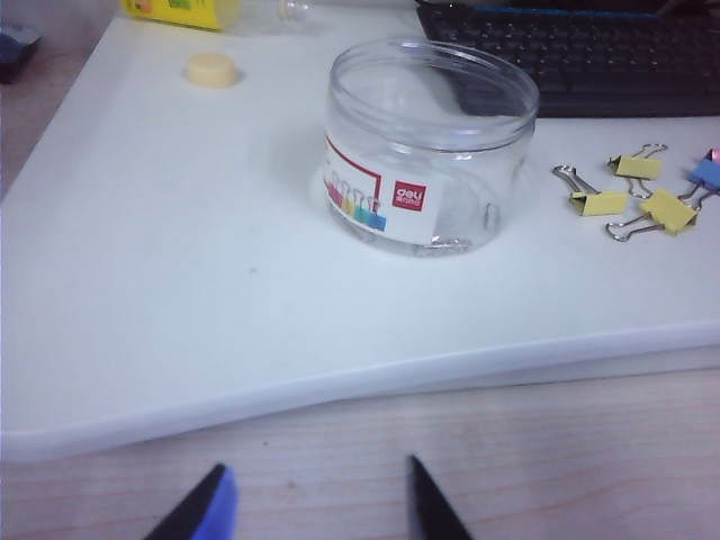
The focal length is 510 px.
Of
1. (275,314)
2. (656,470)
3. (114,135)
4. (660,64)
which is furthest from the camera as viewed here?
(660,64)

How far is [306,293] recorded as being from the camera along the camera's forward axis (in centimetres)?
22.0

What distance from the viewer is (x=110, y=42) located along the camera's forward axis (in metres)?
0.397

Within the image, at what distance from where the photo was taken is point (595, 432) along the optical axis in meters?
0.249

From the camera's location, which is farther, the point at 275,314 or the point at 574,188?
the point at 574,188

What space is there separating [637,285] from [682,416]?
0.250ft

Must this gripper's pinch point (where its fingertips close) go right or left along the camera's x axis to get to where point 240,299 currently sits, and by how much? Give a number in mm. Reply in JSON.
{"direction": "left", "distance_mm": 45}

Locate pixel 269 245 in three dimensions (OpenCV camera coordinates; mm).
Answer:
(-47, -12, 241)

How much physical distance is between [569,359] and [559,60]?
25.9cm

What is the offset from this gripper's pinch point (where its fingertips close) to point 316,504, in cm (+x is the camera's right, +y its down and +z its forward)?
(-1.3, 5.9, 11.7)

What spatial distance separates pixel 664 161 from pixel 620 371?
0.156 meters

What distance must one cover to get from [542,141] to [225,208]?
8.35 inches

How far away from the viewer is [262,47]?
0.415 meters

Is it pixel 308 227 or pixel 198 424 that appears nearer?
pixel 198 424

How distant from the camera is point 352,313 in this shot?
214 millimetres

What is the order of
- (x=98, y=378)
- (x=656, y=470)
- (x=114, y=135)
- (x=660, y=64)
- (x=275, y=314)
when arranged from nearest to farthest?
(x=98, y=378) < (x=275, y=314) < (x=656, y=470) < (x=114, y=135) < (x=660, y=64)

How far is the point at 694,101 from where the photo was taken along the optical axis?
38.3cm

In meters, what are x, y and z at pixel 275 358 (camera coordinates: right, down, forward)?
(-0.036, 0.033, 0.194)

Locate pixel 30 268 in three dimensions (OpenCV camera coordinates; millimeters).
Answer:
(-142, -1, 216)

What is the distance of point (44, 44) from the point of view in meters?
0.508

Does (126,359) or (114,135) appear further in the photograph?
(114,135)

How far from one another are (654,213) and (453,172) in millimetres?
138

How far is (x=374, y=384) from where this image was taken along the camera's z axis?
0.200 metres

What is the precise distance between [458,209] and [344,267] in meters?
0.058

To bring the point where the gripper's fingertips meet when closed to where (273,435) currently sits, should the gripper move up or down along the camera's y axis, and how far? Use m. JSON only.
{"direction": "down", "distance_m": 0.037}

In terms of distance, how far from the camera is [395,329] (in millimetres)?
210

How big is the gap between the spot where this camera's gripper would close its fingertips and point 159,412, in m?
0.104
